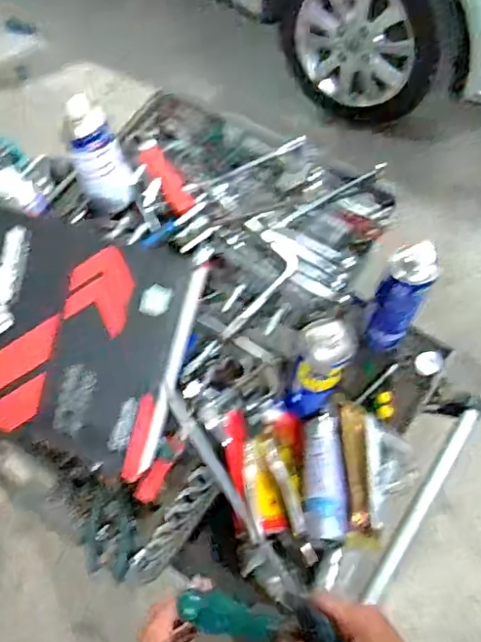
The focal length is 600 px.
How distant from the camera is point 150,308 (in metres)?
0.673

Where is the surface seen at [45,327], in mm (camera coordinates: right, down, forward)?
(-249, 9, 751)

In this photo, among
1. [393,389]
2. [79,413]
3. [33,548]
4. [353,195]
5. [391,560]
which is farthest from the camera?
[33,548]

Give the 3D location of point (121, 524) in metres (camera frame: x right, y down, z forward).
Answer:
(-0.147, 0.251, 0.709)

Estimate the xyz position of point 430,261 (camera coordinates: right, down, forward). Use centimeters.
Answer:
(24.0, -7.3, 78.9)

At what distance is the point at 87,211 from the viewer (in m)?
0.965

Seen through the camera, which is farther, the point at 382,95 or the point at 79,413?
the point at 382,95

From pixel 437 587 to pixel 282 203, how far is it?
1053 mm

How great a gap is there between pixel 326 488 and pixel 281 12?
6.465ft

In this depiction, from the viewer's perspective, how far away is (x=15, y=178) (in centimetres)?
77.1

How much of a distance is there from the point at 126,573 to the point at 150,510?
8.0 cm

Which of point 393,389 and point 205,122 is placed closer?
point 393,389

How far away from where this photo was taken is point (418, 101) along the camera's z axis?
2172 mm

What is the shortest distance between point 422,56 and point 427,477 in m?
1.659

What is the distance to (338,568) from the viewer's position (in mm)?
733

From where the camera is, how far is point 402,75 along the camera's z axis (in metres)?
2.137

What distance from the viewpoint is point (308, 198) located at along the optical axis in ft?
3.339

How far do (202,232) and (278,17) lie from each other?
5.290ft

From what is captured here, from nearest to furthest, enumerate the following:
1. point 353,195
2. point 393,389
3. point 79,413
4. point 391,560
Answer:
point 79,413 → point 391,560 → point 393,389 → point 353,195

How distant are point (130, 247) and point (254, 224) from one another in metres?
0.195

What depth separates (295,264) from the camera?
0.928 meters

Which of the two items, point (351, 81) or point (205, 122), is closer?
point (205, 122)

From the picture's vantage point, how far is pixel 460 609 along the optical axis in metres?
1.442
